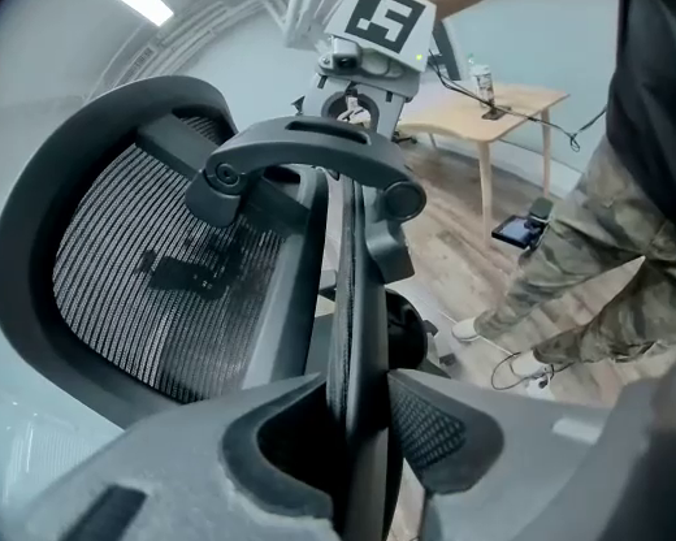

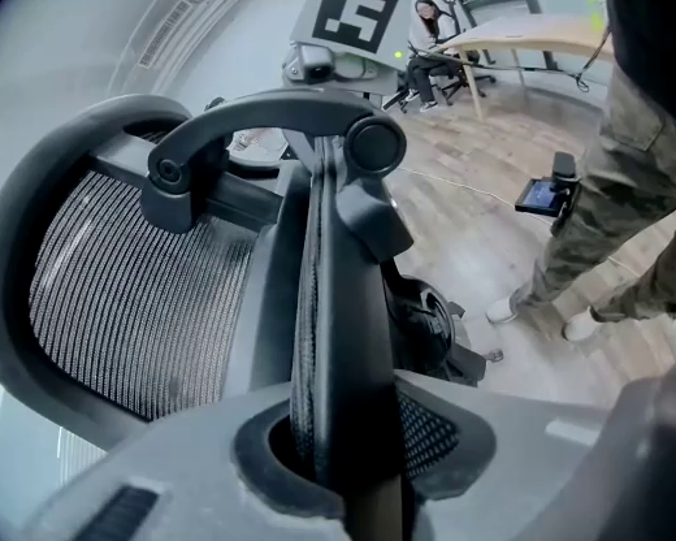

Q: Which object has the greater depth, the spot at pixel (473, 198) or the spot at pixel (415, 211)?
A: The spot at pixel (415, 211)
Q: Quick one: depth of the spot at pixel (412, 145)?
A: 68.5 inches
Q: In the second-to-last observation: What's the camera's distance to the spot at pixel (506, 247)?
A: 37.6 inches
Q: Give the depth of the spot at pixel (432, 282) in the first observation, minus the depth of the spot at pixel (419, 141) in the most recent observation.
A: -23.0 inches
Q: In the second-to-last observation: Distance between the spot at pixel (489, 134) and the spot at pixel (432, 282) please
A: 32.8 inches
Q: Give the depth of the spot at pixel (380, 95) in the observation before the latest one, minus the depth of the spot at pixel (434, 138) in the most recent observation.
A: -54.6 inches
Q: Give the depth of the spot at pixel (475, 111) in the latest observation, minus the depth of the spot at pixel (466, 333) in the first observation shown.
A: 15.8 inches
